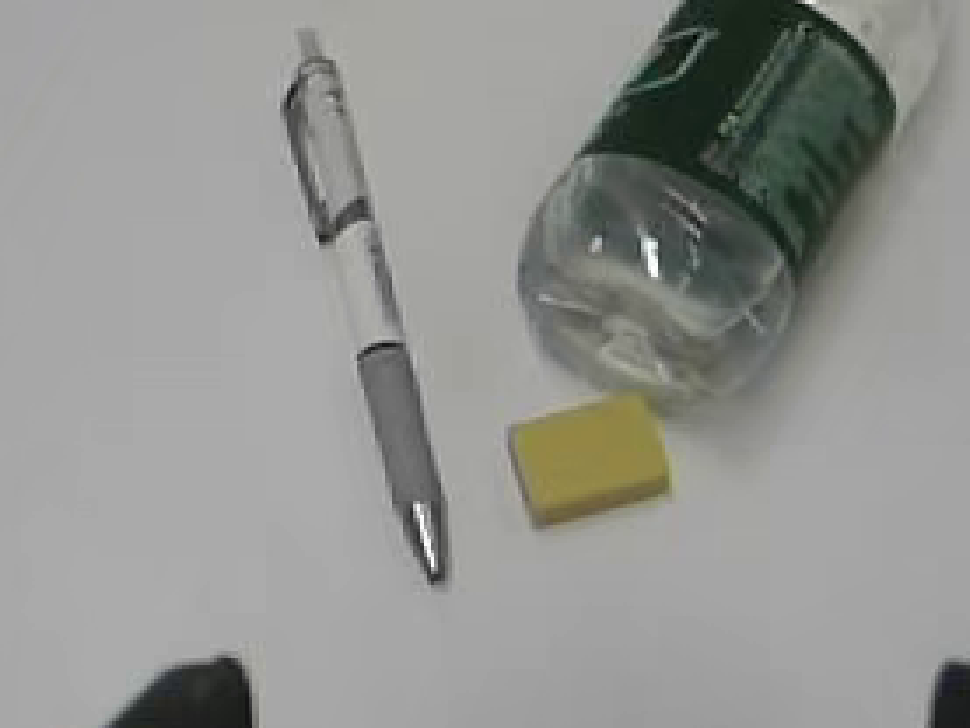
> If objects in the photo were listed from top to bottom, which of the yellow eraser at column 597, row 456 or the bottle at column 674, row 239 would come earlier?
the bottle
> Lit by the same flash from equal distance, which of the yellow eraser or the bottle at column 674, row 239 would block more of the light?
the bottle
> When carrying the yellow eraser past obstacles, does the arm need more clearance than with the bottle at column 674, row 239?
no
